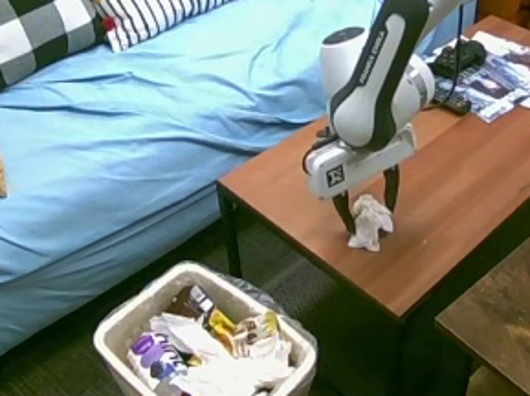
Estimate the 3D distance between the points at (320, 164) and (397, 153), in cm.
14.9
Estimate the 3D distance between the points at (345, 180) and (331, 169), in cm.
3.6
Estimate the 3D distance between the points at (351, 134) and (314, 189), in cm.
18.5
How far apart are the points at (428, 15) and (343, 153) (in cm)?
32.8
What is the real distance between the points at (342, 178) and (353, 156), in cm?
3.9
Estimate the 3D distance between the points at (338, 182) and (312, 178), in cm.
4.4
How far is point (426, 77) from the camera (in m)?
1.053
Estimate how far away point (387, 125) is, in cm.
97.2
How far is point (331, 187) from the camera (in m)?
1.148
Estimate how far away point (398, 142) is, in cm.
120.0
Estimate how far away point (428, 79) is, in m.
1.056
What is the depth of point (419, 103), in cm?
103.7
